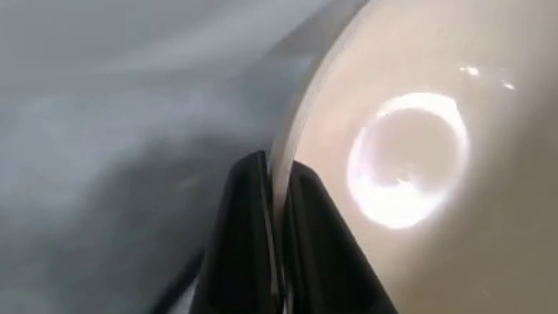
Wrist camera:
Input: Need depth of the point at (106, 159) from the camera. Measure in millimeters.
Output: Somewhere near 658 mm.
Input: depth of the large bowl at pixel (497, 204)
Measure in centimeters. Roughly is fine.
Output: Maybe 19 cm.
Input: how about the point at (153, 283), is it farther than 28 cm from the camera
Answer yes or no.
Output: yes
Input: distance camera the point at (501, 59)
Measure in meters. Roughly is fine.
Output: Around 0.17 m.
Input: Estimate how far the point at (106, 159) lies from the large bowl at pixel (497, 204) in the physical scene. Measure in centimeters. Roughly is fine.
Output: It comes to 58 cm.
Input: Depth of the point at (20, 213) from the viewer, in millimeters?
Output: 626 mm, roughly.
